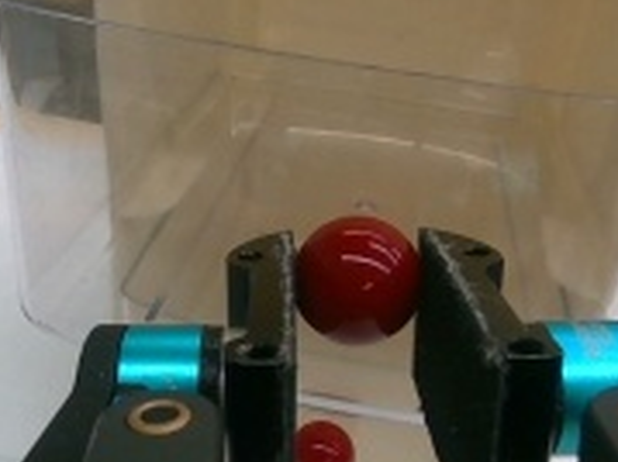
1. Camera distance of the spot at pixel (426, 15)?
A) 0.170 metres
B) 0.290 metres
B) 0.290 metres
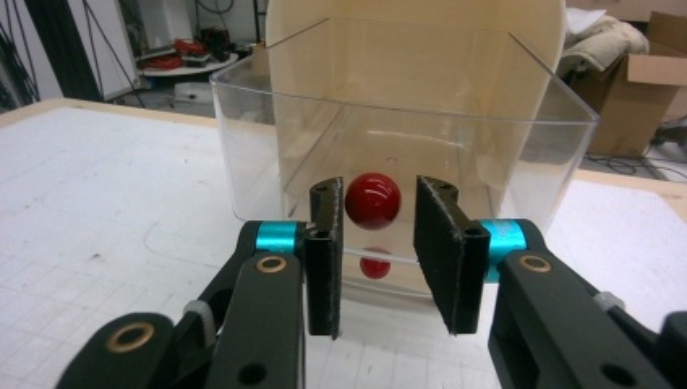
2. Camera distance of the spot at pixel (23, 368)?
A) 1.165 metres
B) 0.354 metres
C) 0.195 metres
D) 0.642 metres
C) 0.195 metres
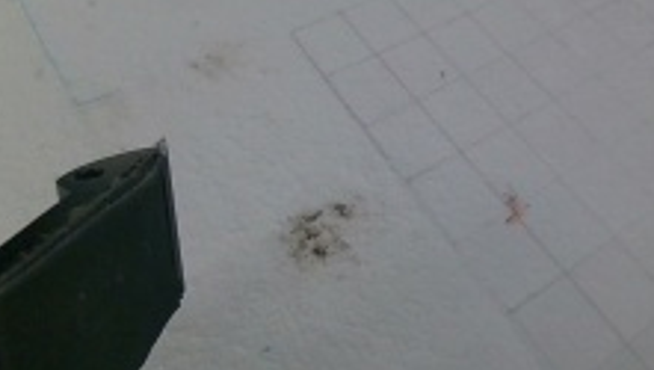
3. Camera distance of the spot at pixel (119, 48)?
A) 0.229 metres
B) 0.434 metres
A) 0.229 metres
